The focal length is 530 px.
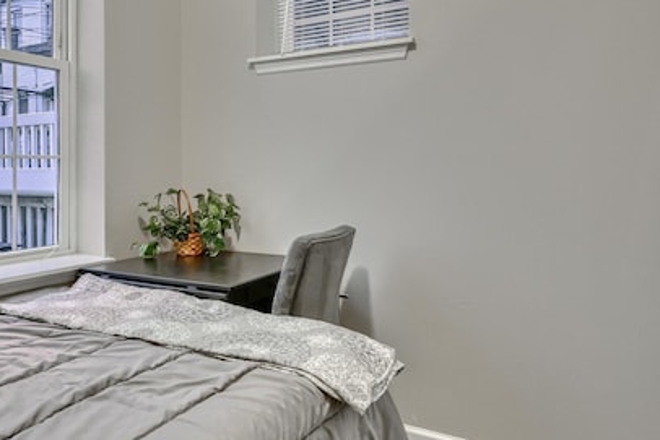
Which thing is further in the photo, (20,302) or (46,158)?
(46,158)

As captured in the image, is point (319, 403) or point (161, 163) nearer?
point (319, 403)

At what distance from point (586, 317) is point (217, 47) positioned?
2.01 metres

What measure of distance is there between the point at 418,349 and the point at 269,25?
1.66 meters

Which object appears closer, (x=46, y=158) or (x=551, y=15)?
(x=551, y=15)

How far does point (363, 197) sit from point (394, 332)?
58 centimetres

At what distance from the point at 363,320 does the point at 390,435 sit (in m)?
0.91

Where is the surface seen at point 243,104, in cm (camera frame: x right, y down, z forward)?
(-43, -57, 255)

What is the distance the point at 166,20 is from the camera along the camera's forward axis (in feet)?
8.54

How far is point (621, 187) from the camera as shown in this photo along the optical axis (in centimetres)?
189

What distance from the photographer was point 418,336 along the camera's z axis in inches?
89.0

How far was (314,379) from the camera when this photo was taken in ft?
4.07

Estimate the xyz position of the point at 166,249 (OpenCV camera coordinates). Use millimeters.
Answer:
(-840, 147, 2689)

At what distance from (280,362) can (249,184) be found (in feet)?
4.67

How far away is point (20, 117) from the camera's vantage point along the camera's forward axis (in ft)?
7.10

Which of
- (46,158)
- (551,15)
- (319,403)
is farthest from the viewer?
(46,158)

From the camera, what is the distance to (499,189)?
2.06m

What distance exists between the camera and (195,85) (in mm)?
2683

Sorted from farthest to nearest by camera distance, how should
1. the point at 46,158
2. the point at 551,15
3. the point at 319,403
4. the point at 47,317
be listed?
1. the point at 46,158
2. the point at 551,15
3. the point at 47,317
4. the point at 319,403

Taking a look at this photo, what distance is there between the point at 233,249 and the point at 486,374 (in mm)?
1276

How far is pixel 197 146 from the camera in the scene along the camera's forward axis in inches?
107

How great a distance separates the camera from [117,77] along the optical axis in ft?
7.77

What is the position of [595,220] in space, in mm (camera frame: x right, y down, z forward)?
(925, -6, 1935)
